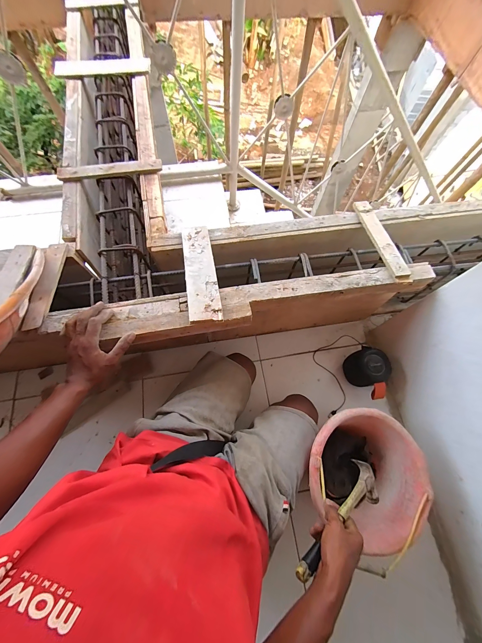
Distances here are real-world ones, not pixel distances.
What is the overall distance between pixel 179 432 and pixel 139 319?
0.256m

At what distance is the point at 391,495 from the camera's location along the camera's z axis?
2.163 ft

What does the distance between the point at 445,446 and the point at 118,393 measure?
946mm

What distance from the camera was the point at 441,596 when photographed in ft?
2.231

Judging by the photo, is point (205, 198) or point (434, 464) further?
point (205, 198)

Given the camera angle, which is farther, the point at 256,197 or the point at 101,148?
the point at 256,197

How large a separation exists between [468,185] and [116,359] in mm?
2021

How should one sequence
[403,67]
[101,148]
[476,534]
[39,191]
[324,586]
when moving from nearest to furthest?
[324,586], [476,534], [101,148], [39,191], [403,67]

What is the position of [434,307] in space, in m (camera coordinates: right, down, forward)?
(0.476, -0.035, 0.626)

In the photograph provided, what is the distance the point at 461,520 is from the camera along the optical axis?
2.174 ft

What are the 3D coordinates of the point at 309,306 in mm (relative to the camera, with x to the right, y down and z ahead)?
(187, -42, 695)

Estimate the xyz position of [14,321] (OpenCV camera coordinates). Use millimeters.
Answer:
(-424, 0, 476)

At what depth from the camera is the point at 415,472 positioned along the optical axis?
618mm

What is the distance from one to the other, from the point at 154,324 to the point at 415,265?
2.082 ft

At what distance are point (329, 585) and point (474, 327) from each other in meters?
0.553

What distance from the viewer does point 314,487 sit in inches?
22.82

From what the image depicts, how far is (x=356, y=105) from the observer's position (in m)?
2.122

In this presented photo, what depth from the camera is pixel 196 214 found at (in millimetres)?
1270

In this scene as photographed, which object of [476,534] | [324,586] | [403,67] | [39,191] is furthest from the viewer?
[403,67]

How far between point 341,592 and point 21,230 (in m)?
1.796

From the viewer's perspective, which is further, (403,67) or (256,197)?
(403,67)

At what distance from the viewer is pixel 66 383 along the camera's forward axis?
1.588ft

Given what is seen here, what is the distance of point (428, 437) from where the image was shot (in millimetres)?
718
